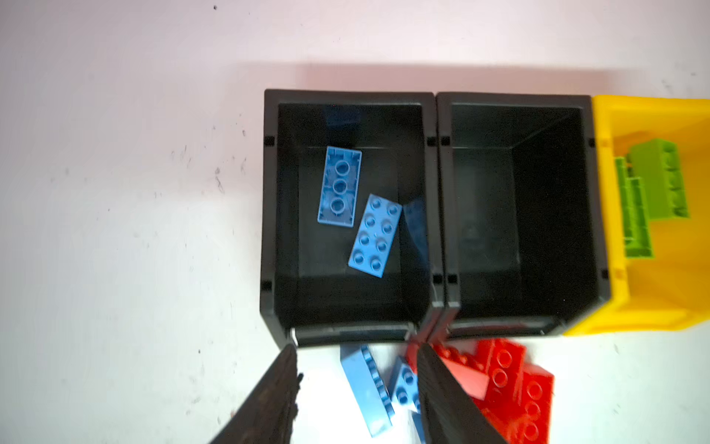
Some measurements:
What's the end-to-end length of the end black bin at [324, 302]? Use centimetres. 17.9 centimetres
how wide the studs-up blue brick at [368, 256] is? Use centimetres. 3.3 centimetres
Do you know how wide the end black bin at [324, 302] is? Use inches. 4.7 inches
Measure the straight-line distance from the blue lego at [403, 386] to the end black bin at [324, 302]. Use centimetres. 9.6 centimetres
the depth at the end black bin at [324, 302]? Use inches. 9.2 inches
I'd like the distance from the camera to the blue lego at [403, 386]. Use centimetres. 21.7 centimetres
